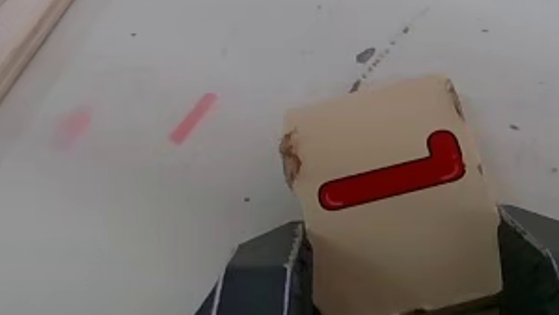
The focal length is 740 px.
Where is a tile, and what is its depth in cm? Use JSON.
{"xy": [379, 161], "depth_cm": 10.4}
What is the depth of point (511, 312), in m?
0.092
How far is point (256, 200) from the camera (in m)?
0.109
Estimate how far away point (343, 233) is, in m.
0.100
